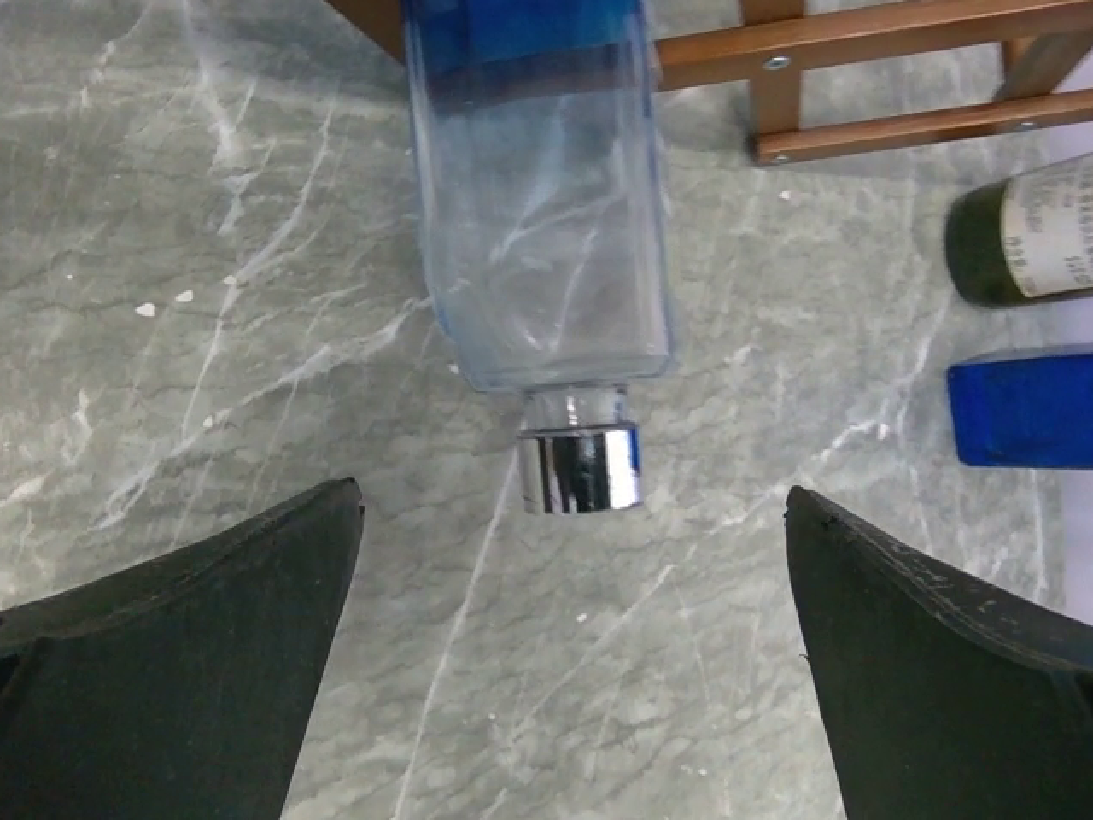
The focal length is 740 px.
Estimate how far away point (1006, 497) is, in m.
0.458
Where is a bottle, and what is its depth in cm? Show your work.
Location: (530, 69)
Opposite edges: (424, 261), (662, 244)
Apparent size = sqrt((662 - 424)^2 + (261 - 244)^2) = 239 px
Physical size ≈ 5.9 cm
Depth = focal length * physical size / apparent size = 740 * 5.9 / 239 = 18.3 cm
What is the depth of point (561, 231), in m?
0.178
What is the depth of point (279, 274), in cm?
22.8
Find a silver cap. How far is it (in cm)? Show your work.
Location: (579, 462)
Opposite edges: (523, 474), (639, 465)
Apparent size = sqrt((639 - 523)^2 + (474 - 465)^2) = 116 px
Physical size ≈ 3.1 cm
Depth = focal length * physical size / apparent size = 740 * 3.1 / 116 = 19.8 cm
